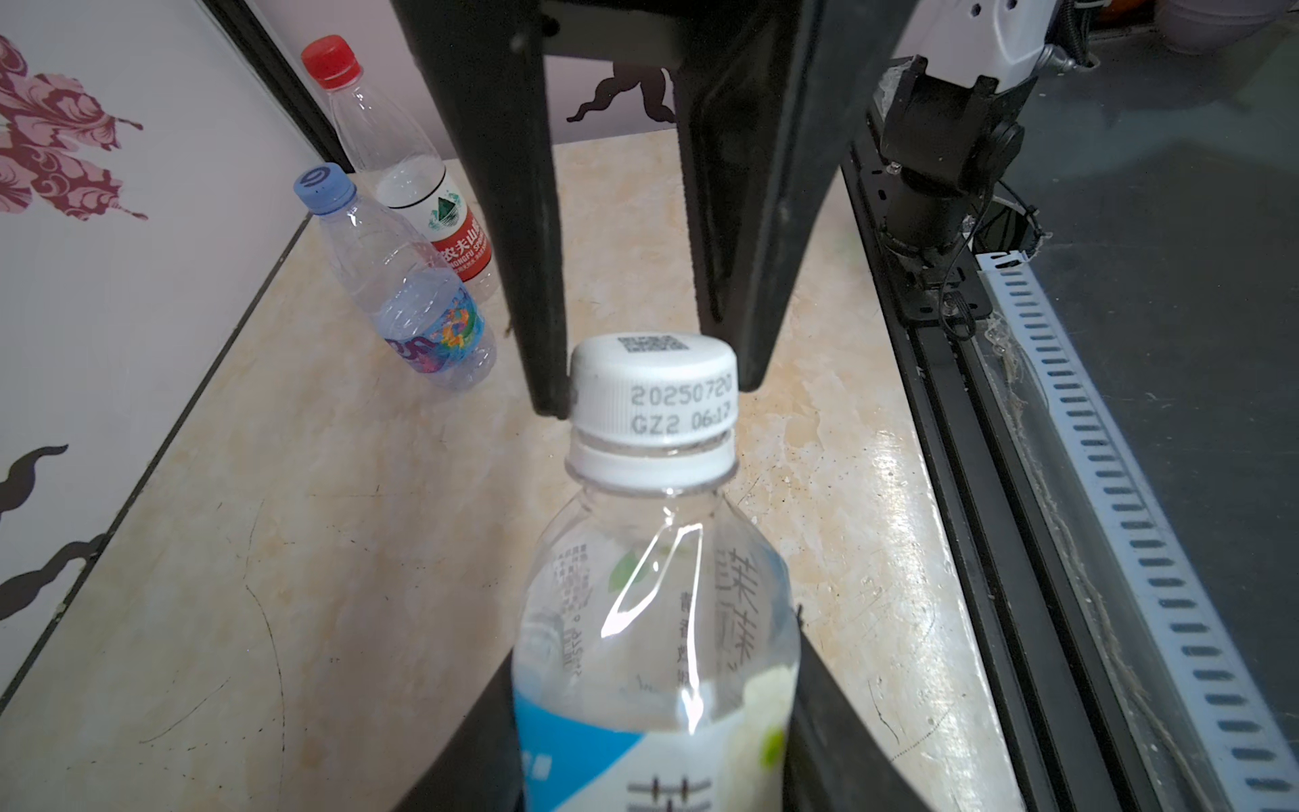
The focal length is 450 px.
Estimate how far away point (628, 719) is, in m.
0.064
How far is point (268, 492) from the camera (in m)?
0.409
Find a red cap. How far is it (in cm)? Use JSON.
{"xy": [330, 59], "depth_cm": 31.1}
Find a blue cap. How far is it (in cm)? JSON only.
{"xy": [323, 185], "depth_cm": 28.8}
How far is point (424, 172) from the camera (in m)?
0.379
